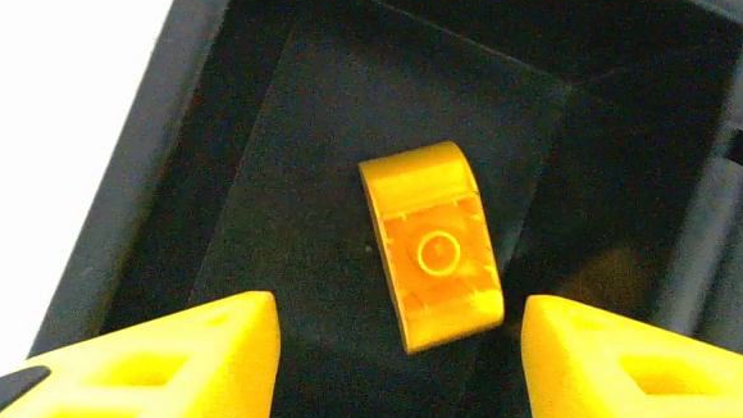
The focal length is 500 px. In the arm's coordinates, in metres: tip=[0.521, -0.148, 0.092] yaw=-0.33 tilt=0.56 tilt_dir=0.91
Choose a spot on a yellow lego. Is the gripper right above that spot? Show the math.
Yellow lego: pixel (422, 191)
Where the gripper would land: (358, 254)
Error right in the image ≈ 0.017 m
Error up in the image ≈ 0.023 m
Image right, in the arm's axes = (cos(yaw), sin(yaw)) = (cos(-0.33), sin(-0.33)) = (0.946, -0.324)
Image up, in the arm's axes = (-sin(yaw), cos(yaw)) = (0.324, 0.946)
Move = error right · image right + error up · image up = 0.017 · (0.946, -0.324) + 0.023 · (0.324, 0.946) = (0.024, 0.016) m
New position = tip + move = (0.521, -0.148) + (0.024, 0.016) = (0.545, -0.132) m
Length of the move = √(0.024² + 0.016²) = 0.029 m
Lined up (within 0.02 m)? 0.029 ≥ 0.02, so no
